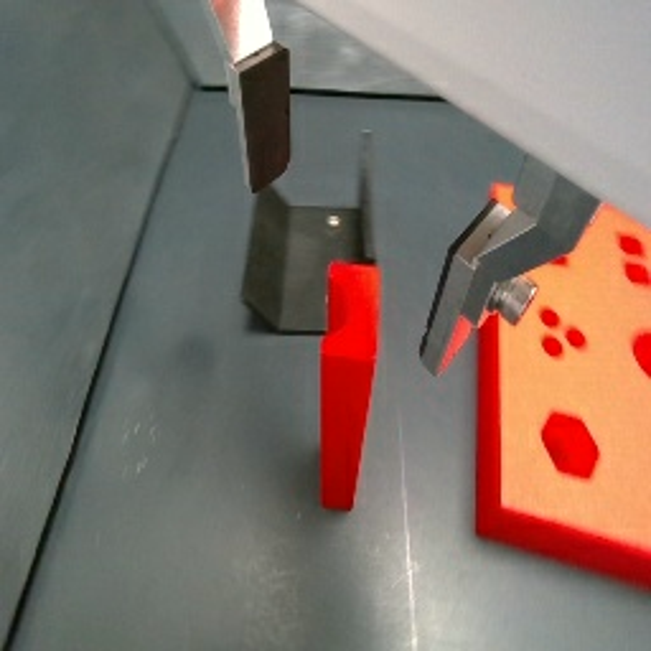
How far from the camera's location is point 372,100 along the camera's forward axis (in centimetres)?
51.7

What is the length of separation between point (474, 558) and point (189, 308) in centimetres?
27.7

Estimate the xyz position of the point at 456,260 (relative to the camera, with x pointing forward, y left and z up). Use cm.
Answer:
(10.6, -3.7, 1.4)

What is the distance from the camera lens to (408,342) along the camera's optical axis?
0.35m

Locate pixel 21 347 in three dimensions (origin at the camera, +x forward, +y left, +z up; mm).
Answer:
(290, 218, -10)

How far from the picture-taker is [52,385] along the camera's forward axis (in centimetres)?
29.7

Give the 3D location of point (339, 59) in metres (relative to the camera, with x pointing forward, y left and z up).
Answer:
(0.510, -0.028, 0.259)

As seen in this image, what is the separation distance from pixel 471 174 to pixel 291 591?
376 millimetres

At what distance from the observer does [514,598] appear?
0.26 m

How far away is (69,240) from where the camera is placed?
1.120 feet

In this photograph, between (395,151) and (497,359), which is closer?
(497,359)

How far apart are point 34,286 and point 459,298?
12.97 inches

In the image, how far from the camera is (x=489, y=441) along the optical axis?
0.905 ft

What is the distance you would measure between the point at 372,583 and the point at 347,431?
4.18 inches

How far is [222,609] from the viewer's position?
0.26m

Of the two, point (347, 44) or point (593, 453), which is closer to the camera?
point (593, 453)

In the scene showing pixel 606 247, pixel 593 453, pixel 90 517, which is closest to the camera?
pixel 593 453

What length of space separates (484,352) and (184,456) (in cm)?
24.4

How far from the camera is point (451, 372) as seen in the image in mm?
334

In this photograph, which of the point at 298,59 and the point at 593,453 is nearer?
the point at 593,453

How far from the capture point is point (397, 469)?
0.975 ft

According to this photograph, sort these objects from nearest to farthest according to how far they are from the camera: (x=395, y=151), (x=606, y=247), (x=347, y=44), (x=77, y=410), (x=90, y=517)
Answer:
(x=90, y=517) → (x=77, y=410) → (x=606, y=247) → (x=395, y=151) → (x=347, y=44)

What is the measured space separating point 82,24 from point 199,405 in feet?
1.14
